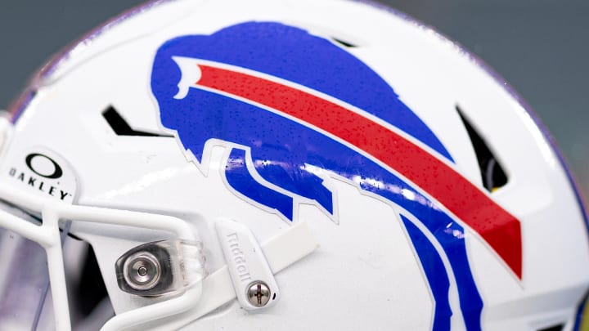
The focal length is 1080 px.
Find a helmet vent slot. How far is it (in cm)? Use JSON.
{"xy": [484, 158], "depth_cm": 50.4}
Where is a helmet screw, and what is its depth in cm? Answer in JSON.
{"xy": [141, 270], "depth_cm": 47.0}
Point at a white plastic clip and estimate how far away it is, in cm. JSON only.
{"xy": [247, 266], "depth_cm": 46.8}
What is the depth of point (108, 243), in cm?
47.5
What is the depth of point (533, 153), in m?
0.503
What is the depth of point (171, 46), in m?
0.503
